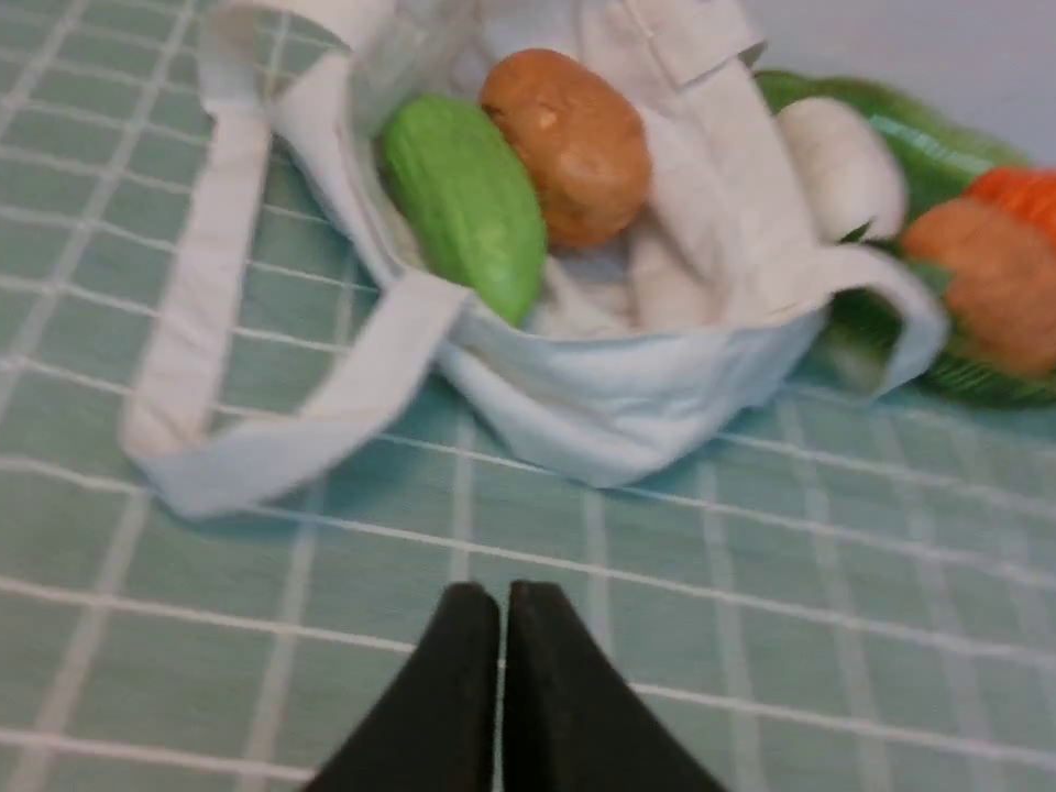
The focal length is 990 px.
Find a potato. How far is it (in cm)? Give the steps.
Location: (573, 142)
Edges: (529, 49), (621, 232)
Span in pixels = sqrt((621 - 529)**2 + (232 - 49)**2) = 205 px
Physical span ~ 8.6 cm
Distance = focal length * physical span / span in pixels = 990 * 8.6 / 205 = 41.5 cm
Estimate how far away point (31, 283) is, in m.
0.318
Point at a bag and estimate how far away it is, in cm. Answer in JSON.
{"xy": [614, 384], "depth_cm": 31.6}
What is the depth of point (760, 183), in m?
0.408
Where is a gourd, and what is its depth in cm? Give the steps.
Location: (465, 204)
Edges: (418, 239), (529, 178)
Span in pixels = sqrt((529 - 418)**2 + (239 - 178)**2) = 127 px
Physical span ~ 4.7 cm
Distance = focal length * physical span / span in pixels = 990 * 4.7 / 127 = 36.6 cm
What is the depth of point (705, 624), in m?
0.320
